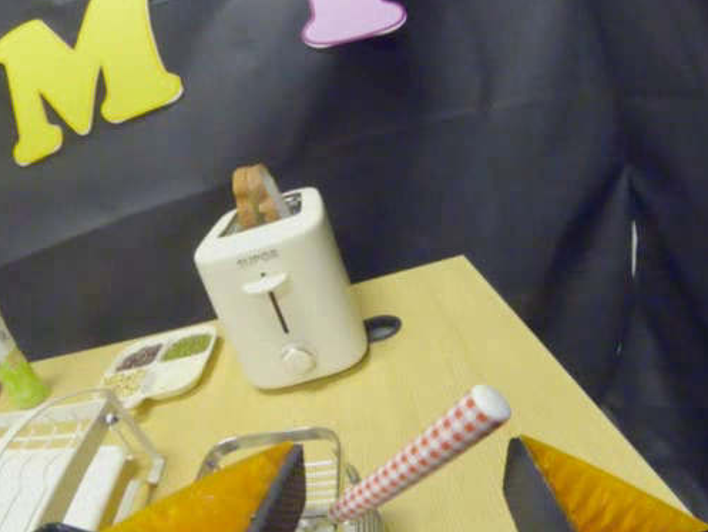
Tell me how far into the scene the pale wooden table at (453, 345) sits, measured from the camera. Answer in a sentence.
From the lens, the pale wooden table at (453, 345) is about 40.0 centimeters away.
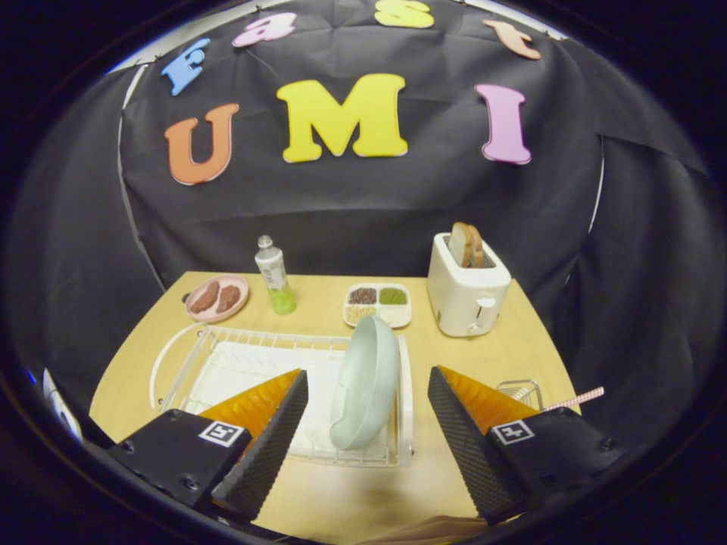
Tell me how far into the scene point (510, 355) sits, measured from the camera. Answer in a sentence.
From the lens, point (510, 355) is about 41.3 centimeters away.
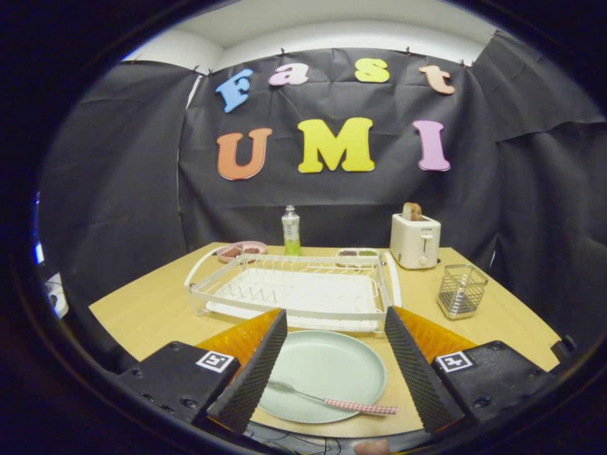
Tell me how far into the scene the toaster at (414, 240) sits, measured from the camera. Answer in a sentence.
From the lens, the toaster at (414, 240) is about 52.5 centimeters away.
